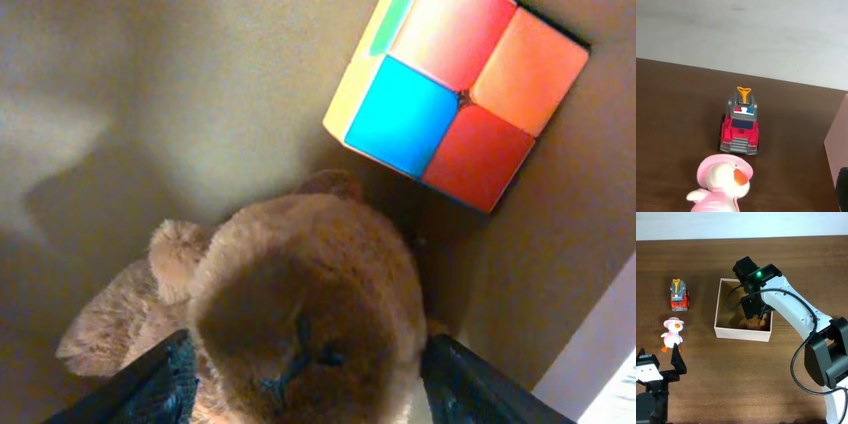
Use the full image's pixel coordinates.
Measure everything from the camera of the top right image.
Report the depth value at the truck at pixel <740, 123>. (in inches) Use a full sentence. The camera is separated from the truck at pixel <740, 123> by 12.6 in.
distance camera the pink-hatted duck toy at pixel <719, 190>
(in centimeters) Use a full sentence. Along the camera's viewing axis, the pink-hatted duck toy at pixel <719, 190> is 23.2 cm out.
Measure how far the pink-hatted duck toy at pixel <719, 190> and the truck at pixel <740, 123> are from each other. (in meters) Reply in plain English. Straight-line distance, the pink-hatted duck toy at pixel <719, 190> to the truck at pixel <740, 123>: 0.111 m.
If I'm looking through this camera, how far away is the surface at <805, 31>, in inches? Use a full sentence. The camera sees the surface at <805, 31> at a depth of 21.9 in.
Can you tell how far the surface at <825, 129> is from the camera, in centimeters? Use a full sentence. From the viewpoint of this photo, the surface at <825, 129> is 44.0 cm away.
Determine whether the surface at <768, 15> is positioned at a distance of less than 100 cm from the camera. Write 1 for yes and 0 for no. 1
